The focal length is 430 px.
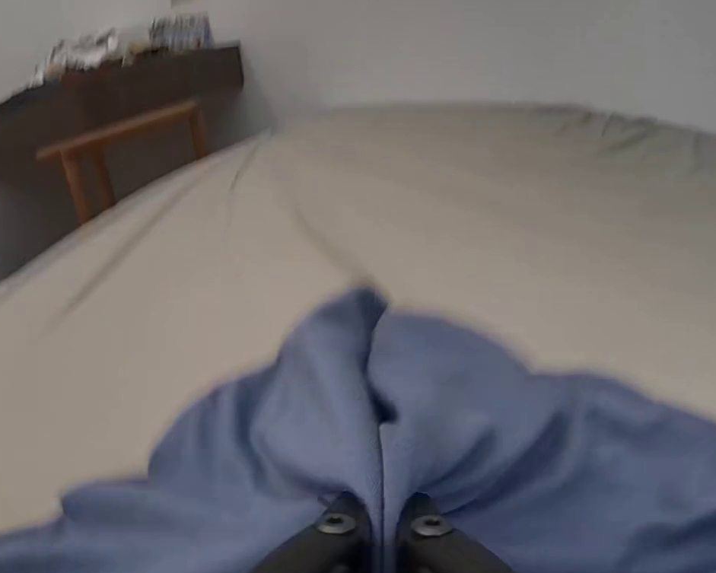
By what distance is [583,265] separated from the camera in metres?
0.349

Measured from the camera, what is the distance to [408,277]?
1.185ft

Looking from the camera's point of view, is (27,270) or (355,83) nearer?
(27,270)

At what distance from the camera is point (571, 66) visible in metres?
0.943

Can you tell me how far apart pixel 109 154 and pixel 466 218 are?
113.7 centimetres

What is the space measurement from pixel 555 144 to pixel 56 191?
1.827 meters

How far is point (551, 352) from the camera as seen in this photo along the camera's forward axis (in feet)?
0.864

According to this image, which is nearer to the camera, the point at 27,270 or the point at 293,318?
the point at 293,318

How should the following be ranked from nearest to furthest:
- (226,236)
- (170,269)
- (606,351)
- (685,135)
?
(606,351) → (170,269) → (226,236) → (685,135)

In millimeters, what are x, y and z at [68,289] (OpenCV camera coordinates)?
(-330, 0, 427)

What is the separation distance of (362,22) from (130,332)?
1096 millimetres

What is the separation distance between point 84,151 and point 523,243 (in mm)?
912

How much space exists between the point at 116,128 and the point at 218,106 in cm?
59.3

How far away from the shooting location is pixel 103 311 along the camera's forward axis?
0.376 metres

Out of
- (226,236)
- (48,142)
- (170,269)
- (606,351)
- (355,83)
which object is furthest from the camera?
(355,83)

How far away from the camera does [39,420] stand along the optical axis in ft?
0.846

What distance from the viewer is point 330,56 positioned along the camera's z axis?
1.167 m

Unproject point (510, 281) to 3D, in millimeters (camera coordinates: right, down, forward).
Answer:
(124, -4, 338)

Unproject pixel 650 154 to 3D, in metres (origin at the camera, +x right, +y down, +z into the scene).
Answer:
(0.532, -0.252, 0.655)

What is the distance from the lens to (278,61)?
1.229 meters

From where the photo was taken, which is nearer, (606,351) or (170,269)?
(606,351)

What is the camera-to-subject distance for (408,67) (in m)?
1.109

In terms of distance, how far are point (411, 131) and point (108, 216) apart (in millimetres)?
589
